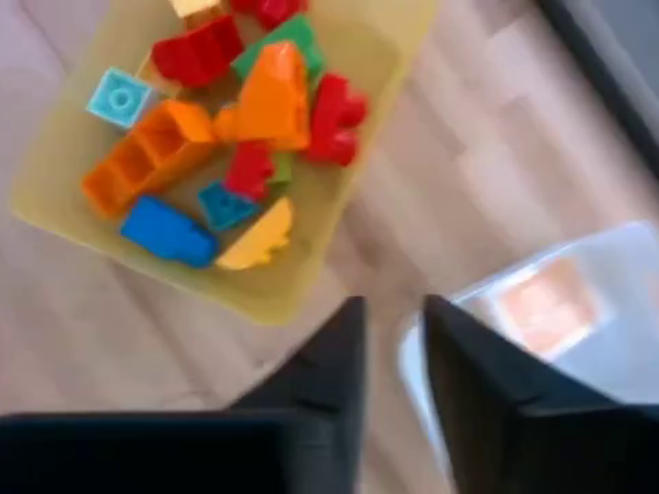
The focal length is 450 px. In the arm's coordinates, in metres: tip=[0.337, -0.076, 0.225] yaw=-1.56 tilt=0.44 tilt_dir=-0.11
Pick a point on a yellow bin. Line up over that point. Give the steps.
Yellow bin: pixel (370, 29)
Where the gripper would land: (357, 294)
Gap right in the image ≈ 0.011 m
Gap up in the image ≈ 0.215 m
Image right, in the arm's axes = (cos(yaw), sin(yaw)) = (cos(-1.56), sin(-1.56)) = (0.011, -1.000)
Image up, in the arm's axes = (-sin(yaw), cos(yaw)) = (1.000, 0.011)
Move = gap right × image right + gap up × image up = 0.011 × (0.011, -1.000) + 0.215 × (1.000, 0.011) = (0.215, -0.009) m
New position = tip + move = (0.337, -0.076) + (0.215, -0.009) = (0.552, -0.085) m
Length of the move = √(0.215² + (-0.009)²) = 0.215 m
Already lined up (within 0.02 m)? 0.215 ≥ 0.02, so no
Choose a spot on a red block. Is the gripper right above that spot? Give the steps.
Red block: pixel (339, 107)
Where the gripper would land: (357, 294)
Gap right in the image ≈ -0.014 m
Gap up in the image ≈ 0.134 m
Image right, in the arm's axes = (cos(yaw), sin(yaw)) = (cos(-1.56), sin(-1.56)) = (0.011, -1.000)
Image up, in the arm's axes = (-sin(yaw), cos(yaw)) = (1.000, 0.011)
Move = gap right × image right + gap up × image up = -0.014 × (0.011, -1.000) + 0.134 × (1.000, 0.011) = (0.134, 0.015) m
New position = tip + move = (0.337, -0.076) + (0.134, 0.015) = (0.471, -0.061) m
Length of the move = √(0.134² + 0.015²) = 0.135 m
Lined up (within 0.02 m)? 0.135 ≥ 0.02, so no
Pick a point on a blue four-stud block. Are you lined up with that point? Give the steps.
Blue four-stud block: pixel (122, 98)
Where the gripper would land: (357, 294)
Gap right in the image ≈ -0.159 m
Gap up in the image ≈ 0.132 m
Image right, in the arm's axes = (cos(yaw), sin(yaw)) = (cos(-1.56), sin(-1.56)) = (0.011, -1.000)
Image up, in the arm's axes = (-sin(yaw), cos(yaw)) = (1.000, 0.011)
Move = gap right × image right + gap up × image up = -0.159 × (0.011, -1.000) + 0.132 × (1.000, 0.011) = (0.130, 0.160) m
New position = tip + move = (0.337, -0.076) + (0.130, 0.160) = (0.467, 0.084) m
Length of the move = √(0.130² + 0.160²) = 0.206 m
Lined up (within 0.02 m)? 0.206 ≥ 0.02, so no
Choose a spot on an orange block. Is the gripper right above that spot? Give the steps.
Orange block: pixel (267, 117)
Where the gripper would land: (357, 294)
Gap right in the image ≈ -0.061 m
Gap up in the image ≈ 0.115 m
Image right, in the arm's axes = (cos(yaw), sin(yaw)) = (cos(-1.56), sin(-1.56)) = (0.011, -1.000)
Image up, in the arm's axes = (-sin(yaw), cos(yaw)) = (1.000, 0.011)
Move = gap right × image right + gap up × image up = -0.061 × (0.011, -1.000) + 0.115 × (1.000, 0.011) = (0.114, 0.062) m
New position = tip + move = (0.337, -0.076) + (0.114, 0.062) = (0.451, -0.014) m
Length of the move = √(0.114² + 0.062²) = 0.130 m
Lined up (within 0.02 m)? 0.130 ≥ 0.02, so no
